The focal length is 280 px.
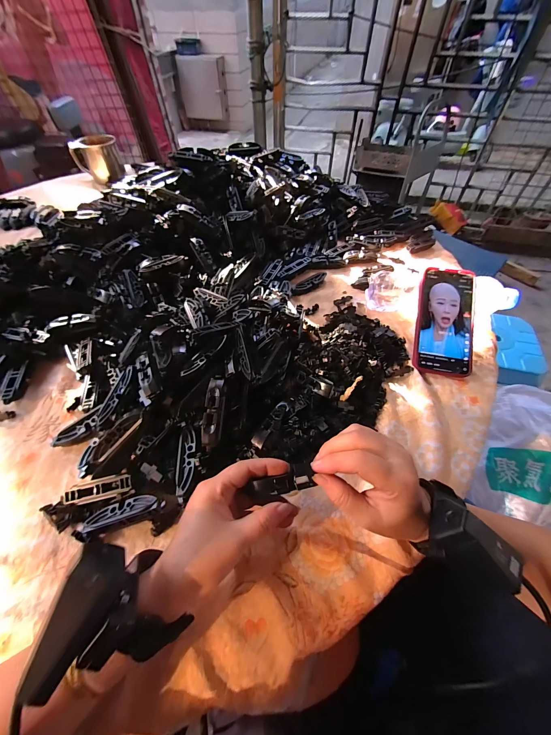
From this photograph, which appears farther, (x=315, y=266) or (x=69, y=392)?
(x=315, y=266)

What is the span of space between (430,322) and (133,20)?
262.2 cm

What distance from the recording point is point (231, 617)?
242 mm

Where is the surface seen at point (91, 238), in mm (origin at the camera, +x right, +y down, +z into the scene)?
(-306, -216, 469)

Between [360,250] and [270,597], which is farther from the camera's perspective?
[360,250]

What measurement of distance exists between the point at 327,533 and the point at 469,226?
8.429 feet

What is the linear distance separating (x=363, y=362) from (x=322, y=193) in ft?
1.443

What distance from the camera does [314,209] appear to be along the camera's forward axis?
0.586m

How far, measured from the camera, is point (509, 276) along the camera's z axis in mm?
1825

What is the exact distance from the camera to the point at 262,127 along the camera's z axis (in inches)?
73.73

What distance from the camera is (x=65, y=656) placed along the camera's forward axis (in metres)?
0.154

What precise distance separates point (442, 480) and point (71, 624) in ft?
1.109

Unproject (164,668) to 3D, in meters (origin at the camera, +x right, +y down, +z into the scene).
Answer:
(-0.087, 0.236, 0.221)

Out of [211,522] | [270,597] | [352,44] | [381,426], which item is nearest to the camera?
[211,522]

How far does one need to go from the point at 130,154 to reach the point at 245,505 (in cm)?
267.7

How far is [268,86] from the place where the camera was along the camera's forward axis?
5.613 feet

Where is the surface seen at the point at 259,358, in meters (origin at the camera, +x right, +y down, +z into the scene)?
(-0.020, -0.011, 0.344)

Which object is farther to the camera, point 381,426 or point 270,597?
point 381,426

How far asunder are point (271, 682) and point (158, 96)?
2967 millimetres

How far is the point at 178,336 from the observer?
355mm

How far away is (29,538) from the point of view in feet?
0.895

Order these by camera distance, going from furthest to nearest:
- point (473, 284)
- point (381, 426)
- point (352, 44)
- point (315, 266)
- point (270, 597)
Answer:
1. point (352, 44)
2. point (315, 266)
3. point (473, 284)
4. point (381, 426)
5. point (270, 597)

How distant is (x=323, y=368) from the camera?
35.9 cm
